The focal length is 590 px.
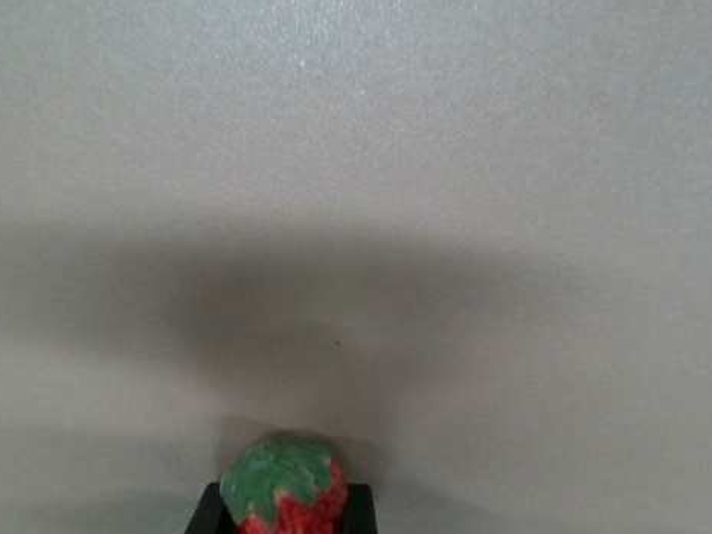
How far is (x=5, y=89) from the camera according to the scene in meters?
0.13

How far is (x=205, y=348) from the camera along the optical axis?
5.70 inches

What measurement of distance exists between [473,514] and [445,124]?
103 millimetres

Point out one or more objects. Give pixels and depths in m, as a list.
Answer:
- strawberry (284, 504): 0.133 m
- brown table (319, 153): 0.138 m

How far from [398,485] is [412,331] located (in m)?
0.04

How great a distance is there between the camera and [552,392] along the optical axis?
0.15 m

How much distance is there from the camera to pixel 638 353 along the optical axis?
154mm

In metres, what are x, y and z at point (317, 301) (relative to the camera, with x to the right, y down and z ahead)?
(-0.009, 0.008, 0.145)

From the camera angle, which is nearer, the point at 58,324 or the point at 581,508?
the point at 58,324

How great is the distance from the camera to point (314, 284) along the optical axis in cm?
14.4

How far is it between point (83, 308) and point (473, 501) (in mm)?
114

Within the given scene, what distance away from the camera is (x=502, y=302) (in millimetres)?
149

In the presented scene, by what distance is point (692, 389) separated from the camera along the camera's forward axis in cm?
15.8

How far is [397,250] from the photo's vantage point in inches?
5.67

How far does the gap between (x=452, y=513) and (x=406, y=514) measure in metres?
0.01

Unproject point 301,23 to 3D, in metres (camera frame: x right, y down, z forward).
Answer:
(-0.012, -0.054, 0.132)
